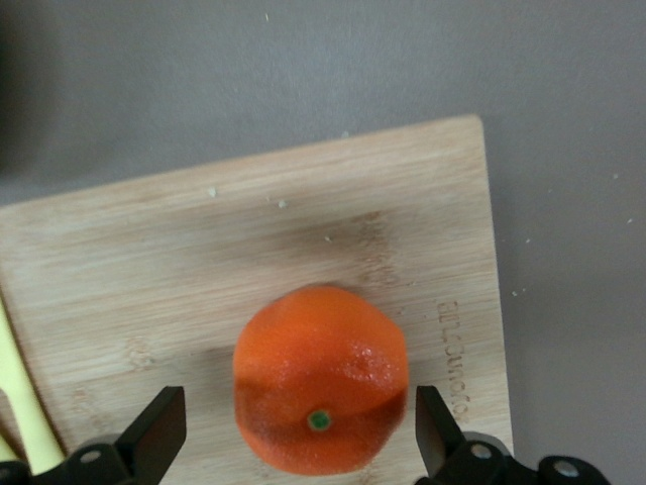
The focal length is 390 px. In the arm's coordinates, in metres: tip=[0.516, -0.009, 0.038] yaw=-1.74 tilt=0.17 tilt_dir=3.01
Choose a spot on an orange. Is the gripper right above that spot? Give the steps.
Orange: at (321, 363)
Going straight down, the gripper lands at: (301, 394)
Error right in the picture ≈ 0.008 m
Error up in the picture ≈ 0.028 m
Picture right, in the arm's axes = (cos(yaw), sin(yaw)) = (cos(-1.74), sin(-1.74)) = (-0.168, -0.986)
Picture up, in the arm's axes = (-sin(yaw), cos(yaw)) = (0.986, -0.168)
Move = error right × picture right + error up × picture up = 0.008 × (-0.168, -0.986) + 0.028 × (0.986, -0.168) = (0.026, -0.013) m
New position = tip + move = (0.516, -0.009) + (0.026, -0.013) = (0.542, -0.022) m
Distance to move = √(0.026² + (-0.013)²) = 0.029 m
Lined up (within 0.02 m)? 0.029 ≥ 0.02, so no
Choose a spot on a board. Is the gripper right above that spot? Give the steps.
Board: at (133, 280)
Going straight down, the gripper lands at: (301, 394)
Error right in the picture ≈ -0.078 m
Error up in the picture ≈ 0.042 m
Picture right, in the arm's axes = (cos(yaw), sin(yaw)) = (cos(-1.74), sin(-1.74)) = (-0.168, -0.986)
Picture up, in the arm's axes = (-sin(yaw), cos(yaw)) = (0.986, -0.168)
Move = error right × picture right + error up × picture up = -0.078 × (-0.168, -0.986) + 0.042 × (0.986, -0.168) = (0.055, 0.070) m
New position = tip + move = (0.516, -0.009) + (0.055, 0.070) = (0.571, 0.061) m
Distance to move = √(0.055² + 0.070²) = 0.089 m
Lined up (within 0.02 m)? 0.089 ≥ 0.02, so no
